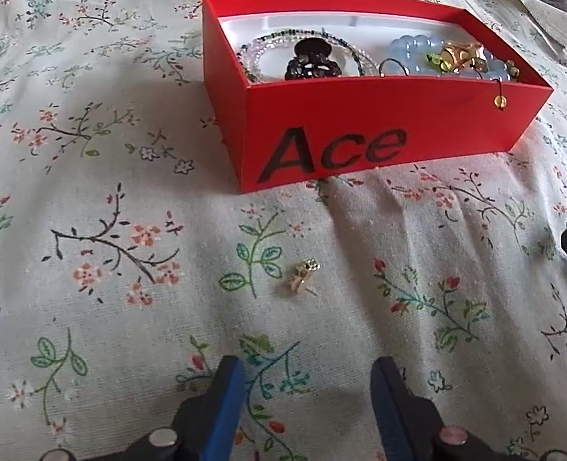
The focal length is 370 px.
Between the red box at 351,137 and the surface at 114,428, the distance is 6 in.
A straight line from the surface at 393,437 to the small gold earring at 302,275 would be 3 in long.
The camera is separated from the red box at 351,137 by 6 in.
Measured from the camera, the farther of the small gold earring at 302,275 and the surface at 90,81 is the surface at 90,81.
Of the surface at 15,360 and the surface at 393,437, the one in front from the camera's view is the surface at 393,437.
